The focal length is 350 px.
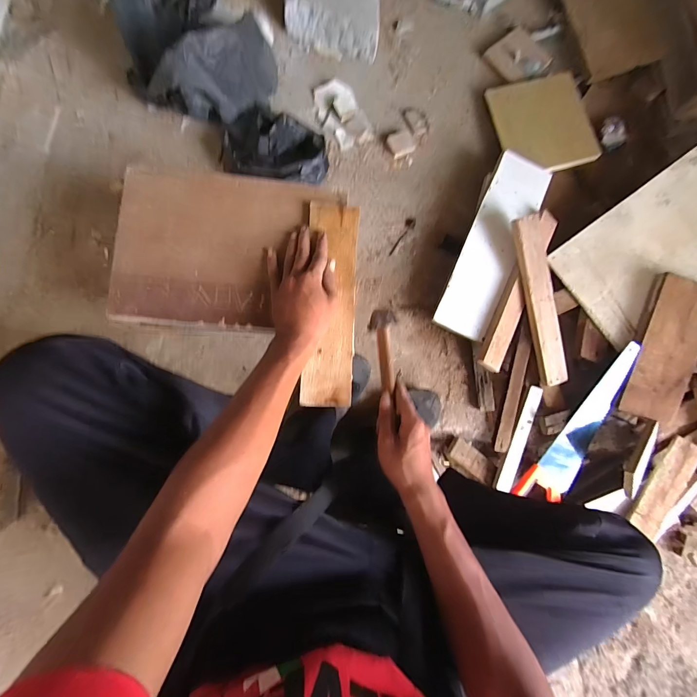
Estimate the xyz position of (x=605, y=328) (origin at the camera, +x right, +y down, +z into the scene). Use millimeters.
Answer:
(529, -42, 722)

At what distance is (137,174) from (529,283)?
0.69m

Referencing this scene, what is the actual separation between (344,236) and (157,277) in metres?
0.27

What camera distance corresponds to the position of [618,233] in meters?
0.72

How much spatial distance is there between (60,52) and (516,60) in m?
0.99

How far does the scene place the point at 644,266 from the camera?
71.0 centimetres

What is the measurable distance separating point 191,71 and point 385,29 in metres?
0.50

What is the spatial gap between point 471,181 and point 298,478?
70.9 centimetres

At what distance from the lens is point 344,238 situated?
20.15 inches

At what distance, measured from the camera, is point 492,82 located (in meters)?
0.81

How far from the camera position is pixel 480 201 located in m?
0.74

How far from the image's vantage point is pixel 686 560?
30.84 inches

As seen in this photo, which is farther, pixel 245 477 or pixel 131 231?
pixel 131 231

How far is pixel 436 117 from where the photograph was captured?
801mm

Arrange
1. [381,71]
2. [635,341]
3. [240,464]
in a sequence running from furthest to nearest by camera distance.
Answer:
[381,71], [635,341], [240,464]

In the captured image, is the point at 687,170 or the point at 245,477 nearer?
the point at 245,477

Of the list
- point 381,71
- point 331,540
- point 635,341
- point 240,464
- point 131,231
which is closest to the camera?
point 240,464

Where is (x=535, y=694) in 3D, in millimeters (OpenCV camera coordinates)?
(175, 324, 329)

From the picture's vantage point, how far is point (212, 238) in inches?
19.88

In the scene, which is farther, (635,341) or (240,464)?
(635,341)

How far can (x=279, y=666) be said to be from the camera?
1.042 feet

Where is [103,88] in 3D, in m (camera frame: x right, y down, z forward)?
(-0.504, -0.535, 0.724)

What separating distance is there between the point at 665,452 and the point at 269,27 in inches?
47.96
